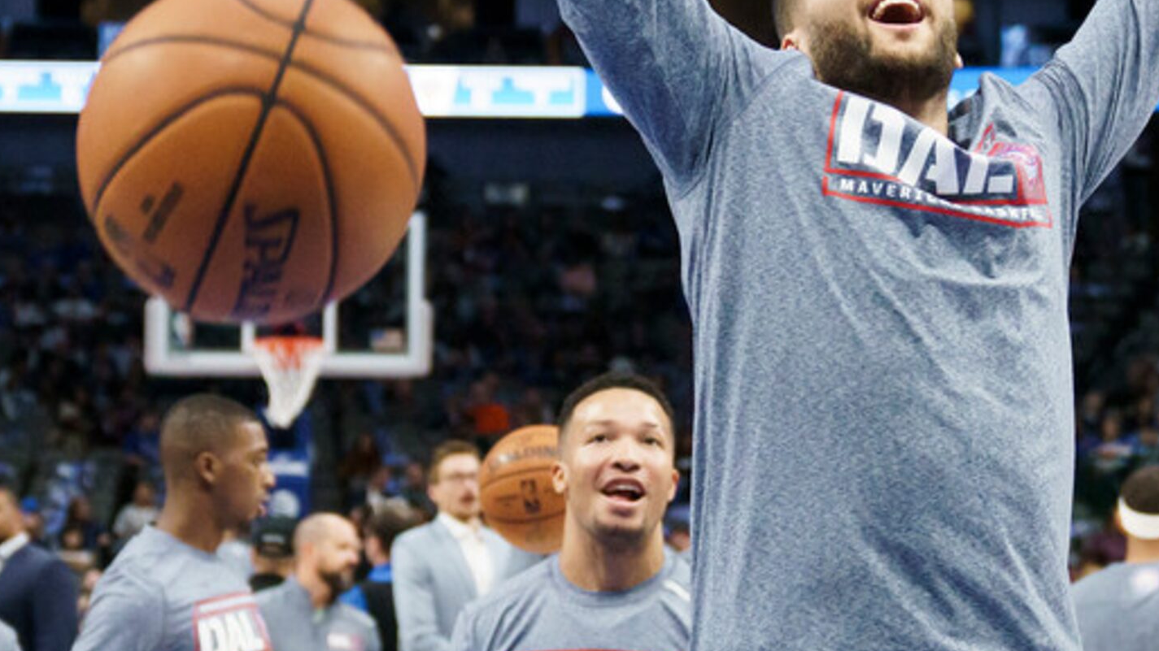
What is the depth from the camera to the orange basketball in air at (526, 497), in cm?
597.7
